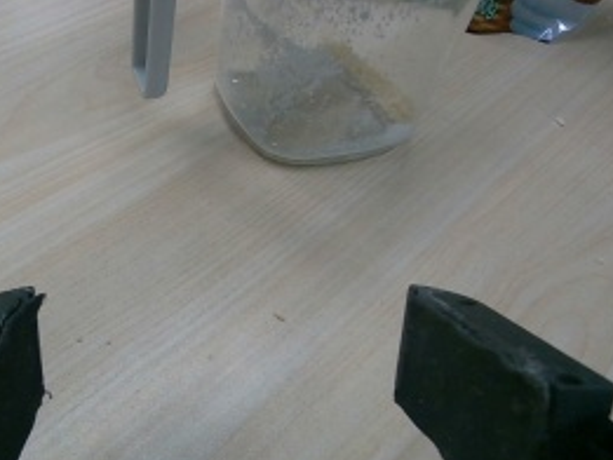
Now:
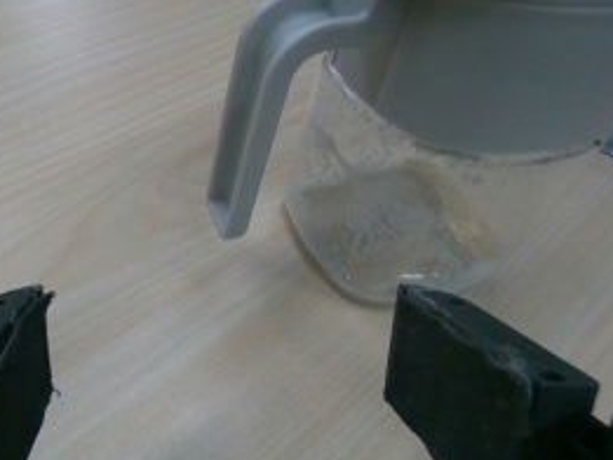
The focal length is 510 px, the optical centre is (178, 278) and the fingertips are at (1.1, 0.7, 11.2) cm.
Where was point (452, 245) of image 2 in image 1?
[372, 110]
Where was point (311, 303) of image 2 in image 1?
[235, 165]
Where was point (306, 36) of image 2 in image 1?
out of view
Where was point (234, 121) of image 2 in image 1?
out of view
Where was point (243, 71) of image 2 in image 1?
out of view
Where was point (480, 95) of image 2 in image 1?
out of view
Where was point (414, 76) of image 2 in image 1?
out of view
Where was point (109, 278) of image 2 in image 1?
[44, 148]
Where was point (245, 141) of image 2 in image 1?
out of view
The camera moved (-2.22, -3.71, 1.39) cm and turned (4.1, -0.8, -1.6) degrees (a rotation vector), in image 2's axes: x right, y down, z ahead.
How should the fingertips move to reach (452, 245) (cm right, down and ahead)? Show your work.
Same point in image 1: (372, 110)
Lens distortion: small
Without the rotation = (372, 110) rotated by (-4.1, 0.8, 1.6) degrees = (380, 154)
Disparity in y = 154 - 245 = -91 px
Pixels from centre = 154 - 278 = -124 px
Depth = (focal length · move down - pixels from centre · move ahead) / disparity = (510 · (-3.71) - (-124) · 1.39) / (-91) = (-1892.1 - (-172.36)) / (-91) = -1719.74 / (-91) = 18.9 cm
Right of the camera = (x - centre x) · depth / focal length = (452 - 178) · 18.9 / 510 = 10.2 cm
Down from the camera = (y - centre y) · depth / focal length = (245 - 278) · 18.9 / 510 = -1.2 cm
From the fingertips = (right, down, depth) - fingertips = (10.2, -1.2, 18.9) - (1.1, 0.7, 11.2) = (9.1, -1.9, 7.7) cm
Between the fingers? no
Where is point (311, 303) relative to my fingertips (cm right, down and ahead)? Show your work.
Same point in image 1: (235, 165)
Lens distortion: small
Without the rotation = (235, 165) rotated by (-4.1, 0.8, 1.6) degrees = (244, 204)
Disparity in y = 204 - 303 = -99 px
Pixels from centre = 204 - 278 = -74 px
Depth = (focal length · move down - pixels from centre · move ahead) / disparity = (510 · (-3.71) - (-74) · 1.39) / (-99) = (-1892.1 - (-102.86)) / (-99) = -1789.24 / (-99) = 18.1 cm
Right of the camera = (x - centre x) · depth / focal length = (311 - 178) · 18.1 / 510 = 4.7 cm
Down from the camera = (y - centre y) · depth / focal length = (303 - 278) · 18.1 / 510 = 0.9 cm
From the fingertips = (right, down, depth) - fingertips = (4.7, 0.9, 18.1) - (1.1, 0.7, 11.2) = (3.6, 0.2, 6.9) cm
Between the fingers? no
